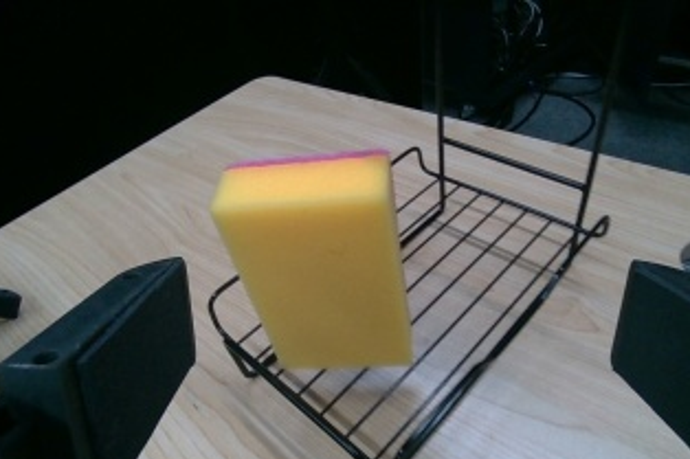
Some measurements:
Which of the image's two halves, right or left, should you print if you want the part of the rack at [493, 249] out of the print?
left
Right or left: which direction should I push the rack at [493, 249] to widen its gap from the photo's centre line?
right
